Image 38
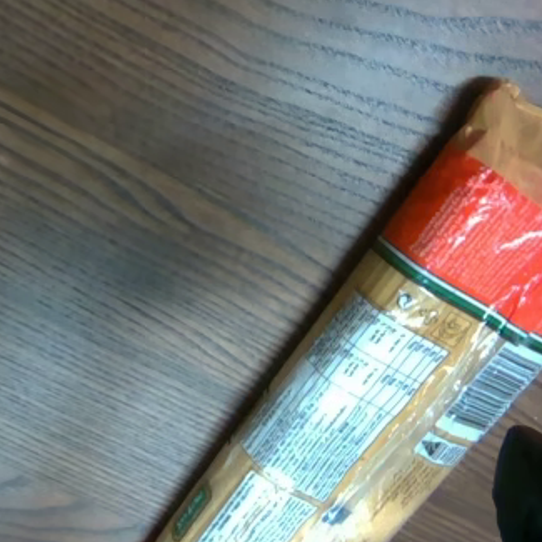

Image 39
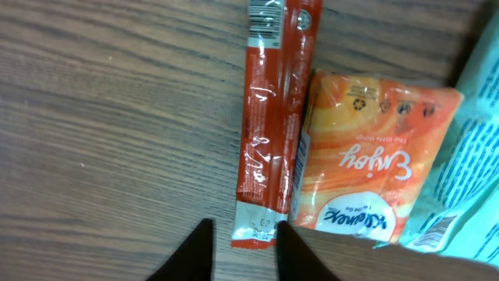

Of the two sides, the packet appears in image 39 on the right.
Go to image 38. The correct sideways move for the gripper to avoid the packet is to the left.
